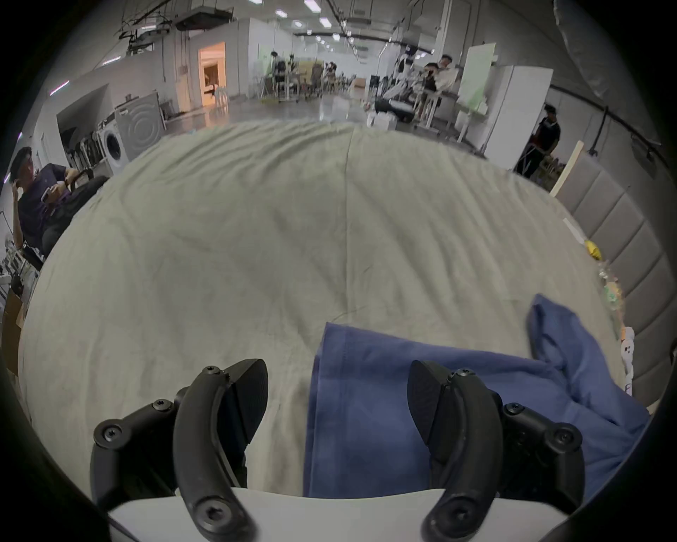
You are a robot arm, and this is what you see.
Is the spot at pixel (333, 147) at a shallower depth than the spot at pixel (166, 229)? Write 1 for yes and 0 for no.
Answer:
0
Give me the direct distance from the spot at pixel (333, 147) to the spot at pixel (250, 433). Give it in centimeters. No need to be exact. Spell it out.
Answer:
forty-five centimetres
I want to know how far the spot at pixel (250, 433) is from the camera. Give it in centimeters. No need to be exact. Spell it out.
Answer:
seven centimetres
How far from the camera would you say the spot at pixel (213, 303) is? Give it in centimeters. No need to be exact. Spell it out.
Answer:
fifteen centimetres
Find which of the spot at pixel (442, 215) and the spot at pixel (293, 369) lies farther from the camera.
Answer:
the spot at pixel (442, 215)
